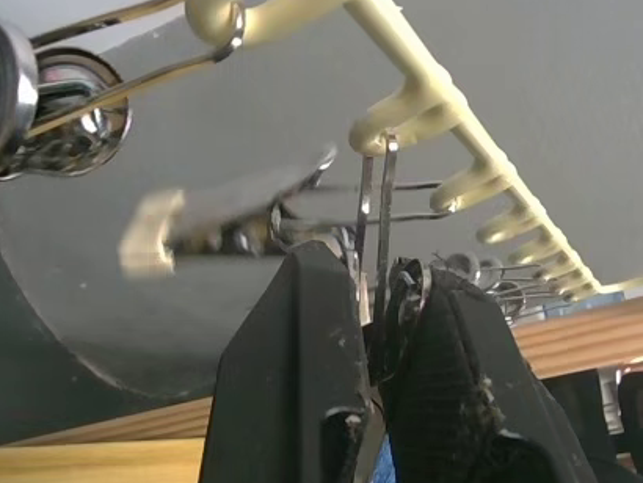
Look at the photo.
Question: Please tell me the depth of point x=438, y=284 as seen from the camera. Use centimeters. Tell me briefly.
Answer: In camera coordinates, point x=438, y=284 has a depth of 8.5 centimetres.

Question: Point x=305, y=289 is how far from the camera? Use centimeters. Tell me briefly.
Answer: The range from the camera to point x=305, y=289 is 7.7 centimetres.

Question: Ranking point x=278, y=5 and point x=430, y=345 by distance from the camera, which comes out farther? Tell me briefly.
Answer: Of the two, point x=278, y=5 and point x=430, y=345, the farther is point x=278, y=5.

